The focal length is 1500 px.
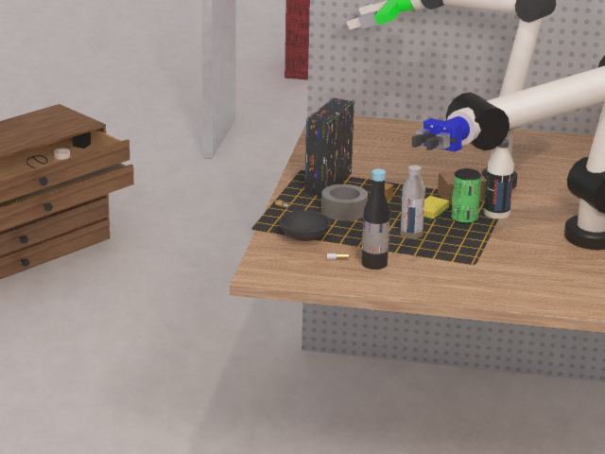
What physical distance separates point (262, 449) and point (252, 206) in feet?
5.33

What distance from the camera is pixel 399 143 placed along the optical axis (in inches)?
162.74

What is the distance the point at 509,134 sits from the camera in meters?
3.81

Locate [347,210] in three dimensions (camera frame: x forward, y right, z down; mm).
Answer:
(3658, 109, -40)

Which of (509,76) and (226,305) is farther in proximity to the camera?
(226,305)

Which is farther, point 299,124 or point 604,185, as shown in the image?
point 299,124

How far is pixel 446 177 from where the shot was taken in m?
3.78

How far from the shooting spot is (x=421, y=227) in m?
3.58

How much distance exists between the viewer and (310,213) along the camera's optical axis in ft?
11.88

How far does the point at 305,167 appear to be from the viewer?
378.6 centimetres

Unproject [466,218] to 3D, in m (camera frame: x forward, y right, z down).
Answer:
(3.659, 0.400, -0.020)

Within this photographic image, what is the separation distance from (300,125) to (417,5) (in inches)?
99.92

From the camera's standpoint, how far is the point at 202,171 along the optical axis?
19.453ft

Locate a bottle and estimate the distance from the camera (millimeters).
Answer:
[499,183], 3659 millimeters

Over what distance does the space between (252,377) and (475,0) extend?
1405mm

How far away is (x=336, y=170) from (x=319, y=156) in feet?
0.28

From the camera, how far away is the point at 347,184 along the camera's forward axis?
374.8 cm
